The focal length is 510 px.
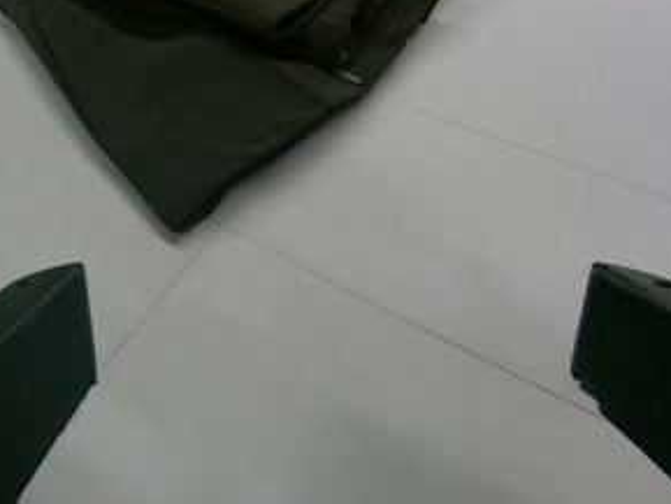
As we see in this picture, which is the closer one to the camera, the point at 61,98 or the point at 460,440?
the point at 460,440

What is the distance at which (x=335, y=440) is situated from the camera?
0.15m

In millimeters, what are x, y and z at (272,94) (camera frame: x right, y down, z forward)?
(-25, -61, 195)

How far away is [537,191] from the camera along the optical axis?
19.9 cm

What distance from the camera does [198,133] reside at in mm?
189

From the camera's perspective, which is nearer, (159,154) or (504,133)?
(159,154)

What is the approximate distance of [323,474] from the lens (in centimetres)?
14.2

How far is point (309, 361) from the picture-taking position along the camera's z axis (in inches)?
6.33

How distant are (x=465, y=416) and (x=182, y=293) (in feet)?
0.33

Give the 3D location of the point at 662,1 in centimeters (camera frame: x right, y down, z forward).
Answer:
(16.1, -12.4, 26.5)

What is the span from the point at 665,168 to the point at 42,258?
240 mm

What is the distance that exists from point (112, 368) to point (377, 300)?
90 millimetres

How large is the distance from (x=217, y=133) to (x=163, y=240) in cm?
4.5

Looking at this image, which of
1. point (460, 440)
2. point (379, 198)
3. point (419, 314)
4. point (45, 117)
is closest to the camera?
point (460, 440)

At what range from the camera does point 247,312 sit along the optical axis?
0.555ft

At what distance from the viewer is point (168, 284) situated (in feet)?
0.57

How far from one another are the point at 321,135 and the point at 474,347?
10.5 cm

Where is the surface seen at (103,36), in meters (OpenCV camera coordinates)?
(-0.107, -0.100, 0.222)

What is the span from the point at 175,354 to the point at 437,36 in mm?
193

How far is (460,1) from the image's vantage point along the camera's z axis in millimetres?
265

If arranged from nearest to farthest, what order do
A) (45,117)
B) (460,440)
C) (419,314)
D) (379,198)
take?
(460,440)
(419,314)
(379,198)
(45,117)

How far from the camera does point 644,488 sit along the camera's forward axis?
0.14 meters

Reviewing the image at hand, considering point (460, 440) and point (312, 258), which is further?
point (312, 258)
